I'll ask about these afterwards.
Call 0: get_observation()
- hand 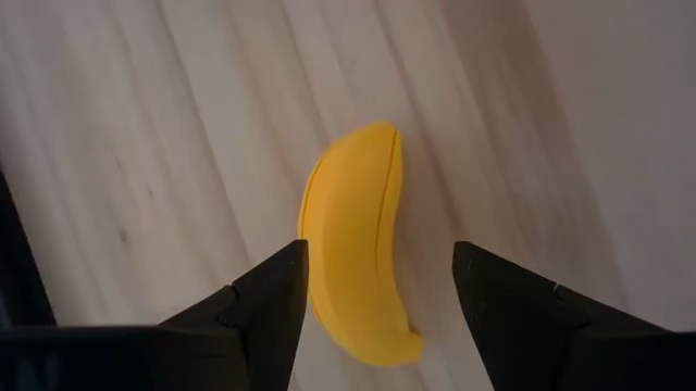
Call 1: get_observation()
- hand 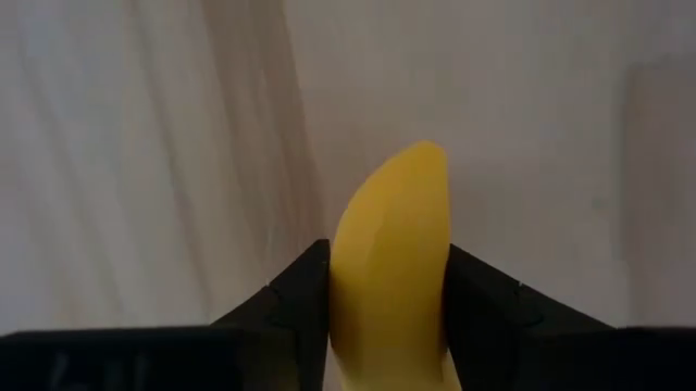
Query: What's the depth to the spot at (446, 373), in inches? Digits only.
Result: 3.5
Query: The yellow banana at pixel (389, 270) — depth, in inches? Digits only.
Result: 3.2
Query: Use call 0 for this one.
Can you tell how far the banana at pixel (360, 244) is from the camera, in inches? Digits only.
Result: 5.0
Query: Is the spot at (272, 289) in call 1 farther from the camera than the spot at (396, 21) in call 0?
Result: No
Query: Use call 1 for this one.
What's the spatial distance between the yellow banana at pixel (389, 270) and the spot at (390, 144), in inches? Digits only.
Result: 2.3
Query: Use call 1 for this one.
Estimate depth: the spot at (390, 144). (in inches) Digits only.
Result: 5.0
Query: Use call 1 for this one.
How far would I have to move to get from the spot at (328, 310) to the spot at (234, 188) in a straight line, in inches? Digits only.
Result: 2.6
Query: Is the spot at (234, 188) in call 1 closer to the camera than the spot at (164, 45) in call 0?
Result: Yes
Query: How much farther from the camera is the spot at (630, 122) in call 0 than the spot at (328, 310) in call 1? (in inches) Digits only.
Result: 1.4
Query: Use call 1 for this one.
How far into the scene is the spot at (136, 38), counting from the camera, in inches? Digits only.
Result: 4.8
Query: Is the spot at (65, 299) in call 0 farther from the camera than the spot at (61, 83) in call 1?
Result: Yes
